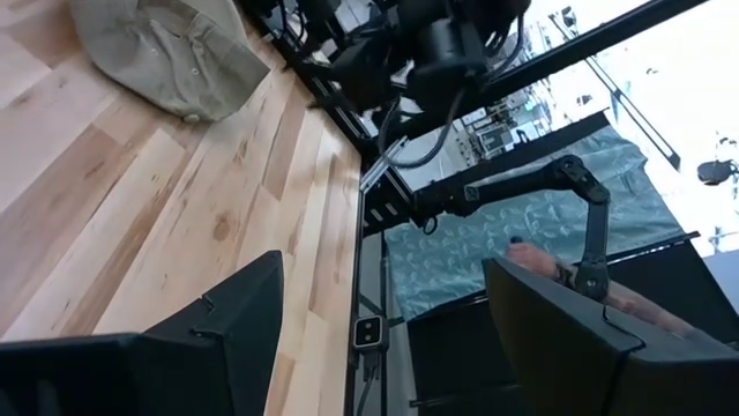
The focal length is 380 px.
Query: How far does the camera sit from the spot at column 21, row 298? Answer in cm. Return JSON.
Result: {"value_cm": 23.8}
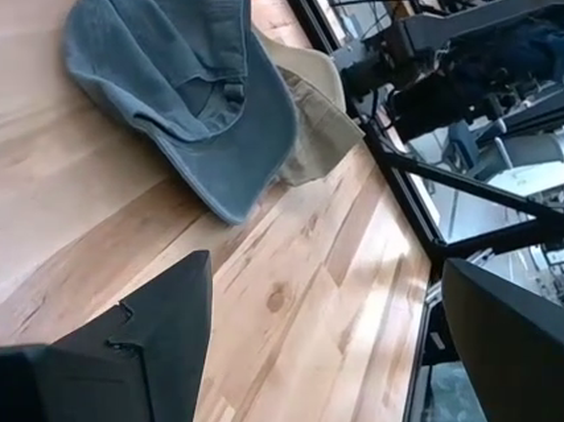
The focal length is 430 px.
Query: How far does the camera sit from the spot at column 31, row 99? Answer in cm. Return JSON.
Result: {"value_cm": 28.8}
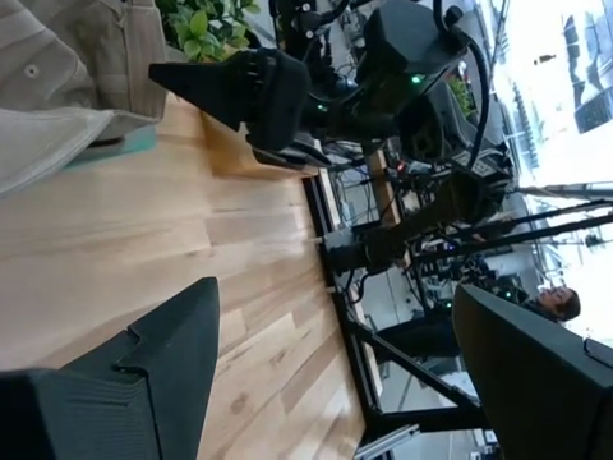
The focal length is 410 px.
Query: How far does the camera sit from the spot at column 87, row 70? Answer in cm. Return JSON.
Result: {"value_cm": 34.1}
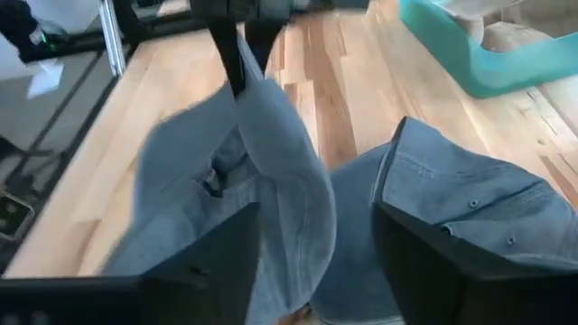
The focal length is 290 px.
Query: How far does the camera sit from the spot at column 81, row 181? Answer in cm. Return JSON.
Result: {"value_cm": 39.8}
